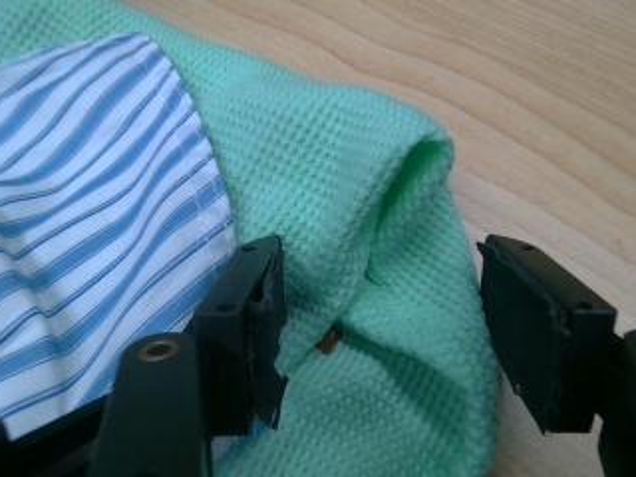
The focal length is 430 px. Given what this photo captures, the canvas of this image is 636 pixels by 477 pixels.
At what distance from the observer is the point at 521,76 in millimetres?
141

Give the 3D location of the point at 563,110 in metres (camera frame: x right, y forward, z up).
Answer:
(0.079, 0.133, 0.041)

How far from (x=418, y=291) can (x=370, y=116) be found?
1.50 inches

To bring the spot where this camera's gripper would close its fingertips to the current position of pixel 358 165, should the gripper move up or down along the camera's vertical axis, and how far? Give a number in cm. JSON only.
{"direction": "up", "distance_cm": 2.1}

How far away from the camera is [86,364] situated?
81 mm

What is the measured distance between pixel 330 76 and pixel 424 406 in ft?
0.361

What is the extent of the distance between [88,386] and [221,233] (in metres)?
0.036

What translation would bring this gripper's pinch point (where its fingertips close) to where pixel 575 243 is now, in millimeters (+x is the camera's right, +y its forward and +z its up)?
(55, 3, 5)

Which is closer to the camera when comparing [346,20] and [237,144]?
[237,144]

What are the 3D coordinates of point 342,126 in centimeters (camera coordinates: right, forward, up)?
(0.5, 9.1, 2.4)

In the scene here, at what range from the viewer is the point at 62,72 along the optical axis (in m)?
0.112

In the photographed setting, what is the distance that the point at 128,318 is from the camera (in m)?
0.086

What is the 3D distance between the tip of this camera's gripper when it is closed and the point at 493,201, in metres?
0.040

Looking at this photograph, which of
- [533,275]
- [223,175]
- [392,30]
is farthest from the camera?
[392,30]

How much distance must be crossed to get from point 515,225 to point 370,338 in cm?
6.0

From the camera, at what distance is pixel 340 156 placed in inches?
3.55

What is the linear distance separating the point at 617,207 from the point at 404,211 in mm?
73

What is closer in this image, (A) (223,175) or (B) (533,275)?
(B) (533,275)

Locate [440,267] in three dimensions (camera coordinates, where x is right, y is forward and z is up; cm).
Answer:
(2.6, 9.1, -0.6)

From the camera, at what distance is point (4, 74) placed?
11.1 cm

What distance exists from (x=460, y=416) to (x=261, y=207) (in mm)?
57

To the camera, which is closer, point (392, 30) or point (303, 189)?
point (303, 189)

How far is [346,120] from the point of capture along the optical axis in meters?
0.091

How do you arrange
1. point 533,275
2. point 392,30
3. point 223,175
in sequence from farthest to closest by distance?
1. point 392,30
2. point 223,175
3. point 533,275

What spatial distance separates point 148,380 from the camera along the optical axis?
0.060m

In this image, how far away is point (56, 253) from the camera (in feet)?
0.305

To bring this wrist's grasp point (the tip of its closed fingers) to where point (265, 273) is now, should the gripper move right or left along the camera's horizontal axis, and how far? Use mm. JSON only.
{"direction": "left", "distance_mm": 25}
